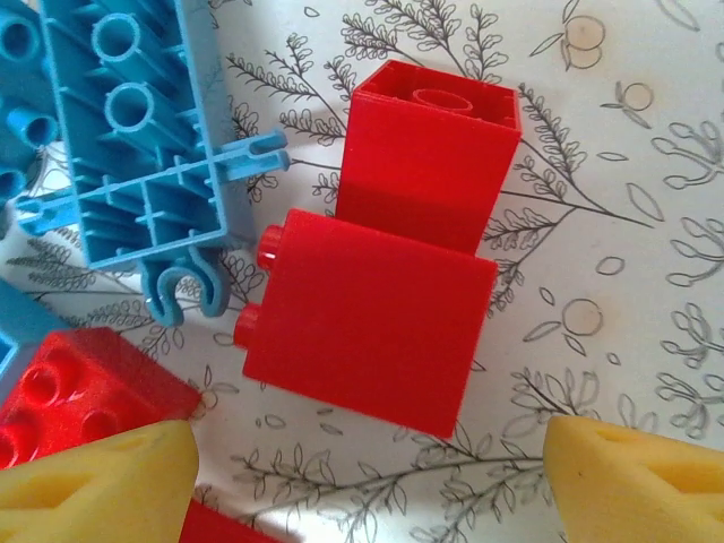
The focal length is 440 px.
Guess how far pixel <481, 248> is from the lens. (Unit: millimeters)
Approximately 107 millimeters.
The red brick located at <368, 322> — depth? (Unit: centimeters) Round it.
Maybe 8 centimeters.
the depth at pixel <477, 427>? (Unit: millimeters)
That's 104 millimeters.
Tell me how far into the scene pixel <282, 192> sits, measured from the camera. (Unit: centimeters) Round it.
11 centimeters, roughly.
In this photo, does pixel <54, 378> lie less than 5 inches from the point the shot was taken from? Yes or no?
Yes.
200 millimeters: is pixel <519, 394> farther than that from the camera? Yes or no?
No.
